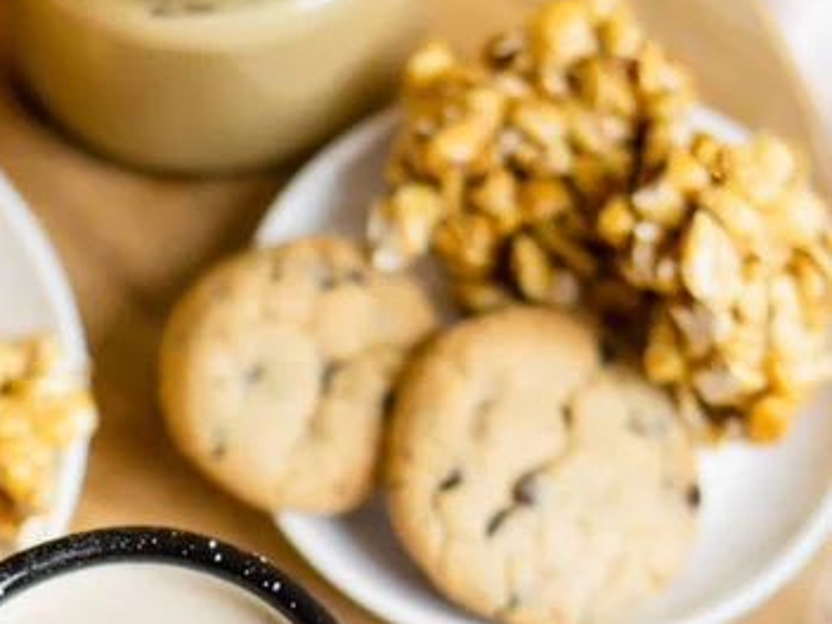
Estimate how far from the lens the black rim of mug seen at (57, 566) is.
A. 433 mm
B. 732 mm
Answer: A
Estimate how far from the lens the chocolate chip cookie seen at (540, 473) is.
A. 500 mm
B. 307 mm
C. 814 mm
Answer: A
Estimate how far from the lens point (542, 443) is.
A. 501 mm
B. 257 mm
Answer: A
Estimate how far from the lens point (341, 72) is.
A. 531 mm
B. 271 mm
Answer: A
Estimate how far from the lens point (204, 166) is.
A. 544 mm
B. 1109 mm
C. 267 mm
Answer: A
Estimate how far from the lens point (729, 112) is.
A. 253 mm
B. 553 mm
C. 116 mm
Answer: B
